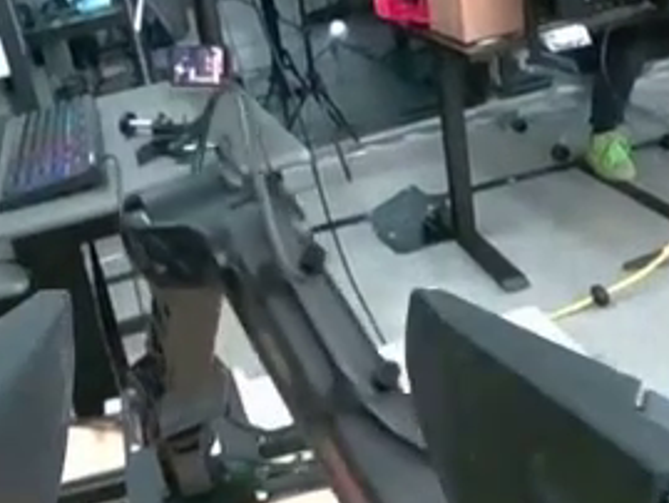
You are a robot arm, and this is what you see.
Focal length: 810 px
**How far is the spot at (660, 135) from where the picture was taken? Tell me briefly.**
Approximately 342 centimeters.

**What's the depth of the spot at (289, 389) in this frame? Tell me briefly.**
About 37 centimeters.

**Depth comparison between the spot at (496, 230) and the spot at (36, 220): which is farther? Tell me briefly.**
It's the spot at (496, 230).

**Compared with the spot at (379, 90), is the spot at (443, 63) closer to the camera? Reply YES or NO.**
YES.

**The spot at (371, 145) is less than 200 centimeters from camera, true? Reply YES or NO.**
NO.

**Estimate, in the real 3D scene, the distance from the spot at (443, 63) to the spot at (371, 145). Tell me briefly.**
Just about 119 centimeters.

